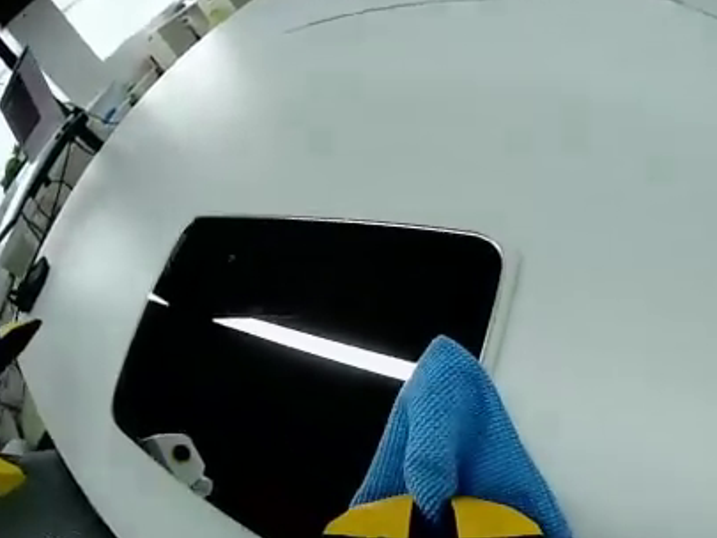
Input: the spot at pixel [539, 41] further from lens than the white tabletop at [675, 202]
Write 1 for yes and 0 for no. (Use can't see it if it's out of view.)
Output: 1
Input: Can you tell how far the spot at pixel [374, 163] is from the camera?
Output: 8 inches
